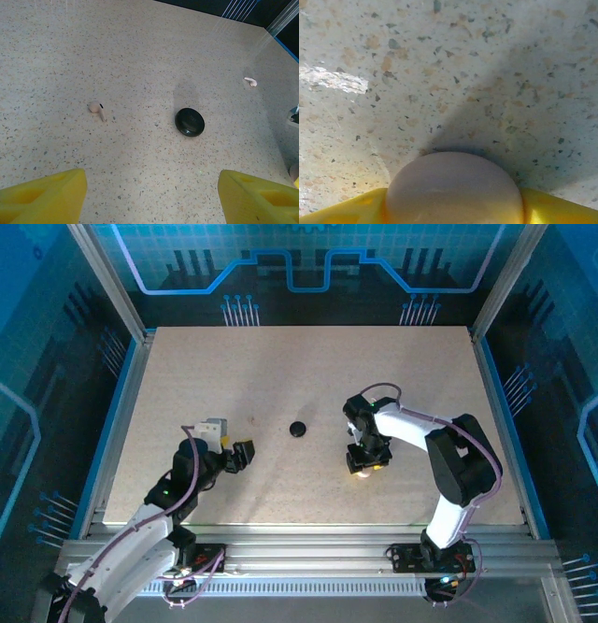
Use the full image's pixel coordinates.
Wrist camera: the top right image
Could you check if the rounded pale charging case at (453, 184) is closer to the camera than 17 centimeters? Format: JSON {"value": true}
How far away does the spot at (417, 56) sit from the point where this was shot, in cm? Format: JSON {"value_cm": 6.8}
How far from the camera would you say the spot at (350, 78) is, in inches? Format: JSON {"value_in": 2.8}
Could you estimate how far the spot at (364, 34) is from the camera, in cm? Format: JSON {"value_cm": 6.5}
